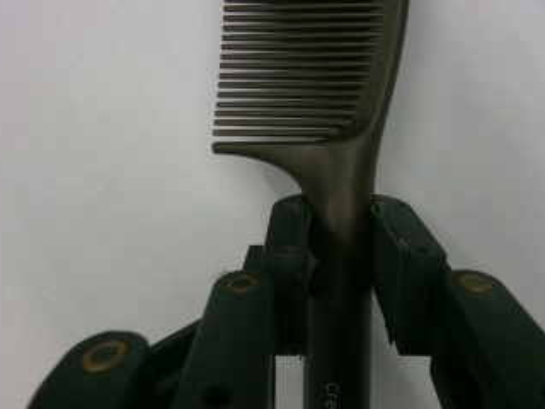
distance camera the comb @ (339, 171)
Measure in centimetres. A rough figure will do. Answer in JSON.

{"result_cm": 9}

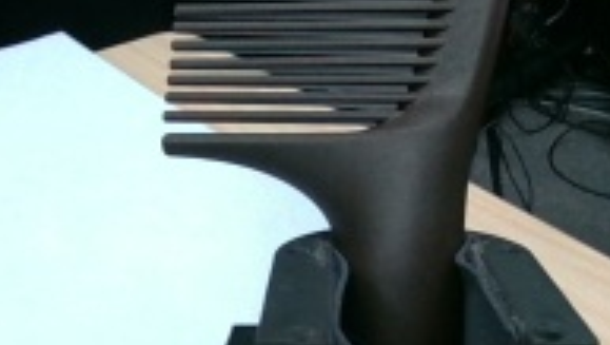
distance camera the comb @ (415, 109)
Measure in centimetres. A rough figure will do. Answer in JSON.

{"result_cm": 10}

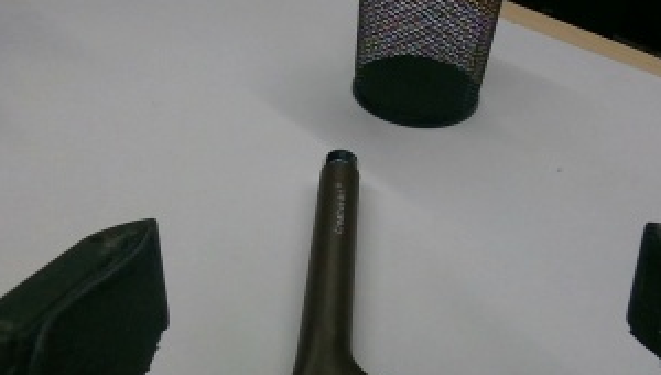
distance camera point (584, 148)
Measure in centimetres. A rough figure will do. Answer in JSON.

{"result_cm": 28}

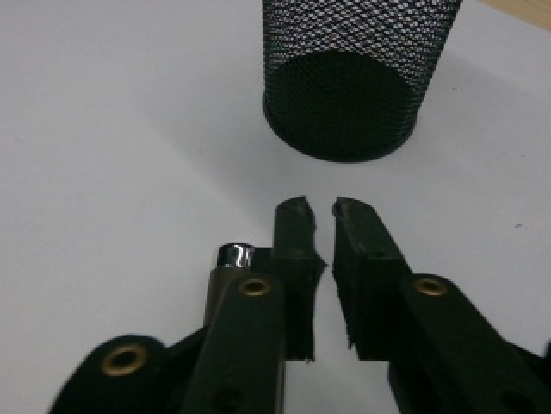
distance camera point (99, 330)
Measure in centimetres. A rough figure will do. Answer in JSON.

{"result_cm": 14}

